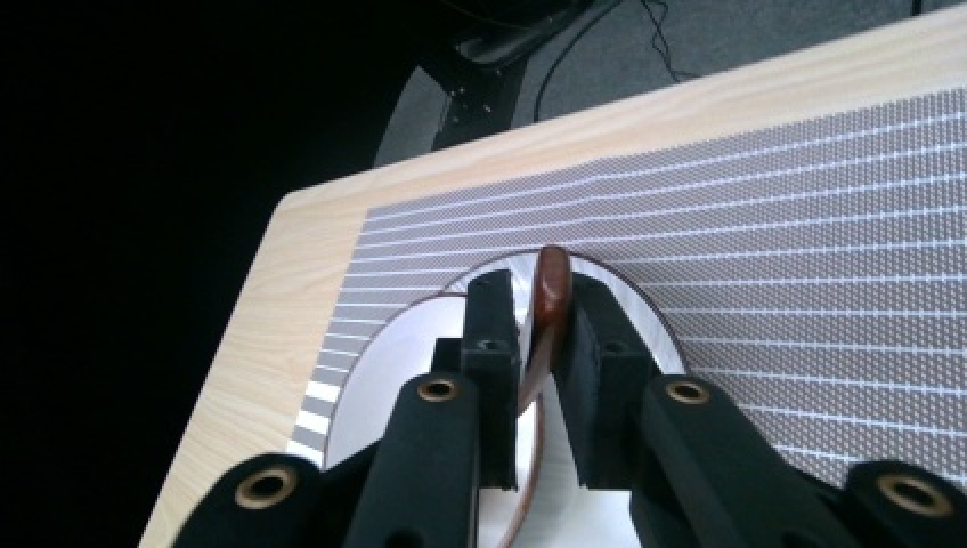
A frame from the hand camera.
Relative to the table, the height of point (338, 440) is 74mm.
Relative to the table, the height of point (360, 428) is 67mm.
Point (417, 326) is 71mm above the table.
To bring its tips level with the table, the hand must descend 127mm.
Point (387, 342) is 74mm above the table.
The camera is 212mm above the table.
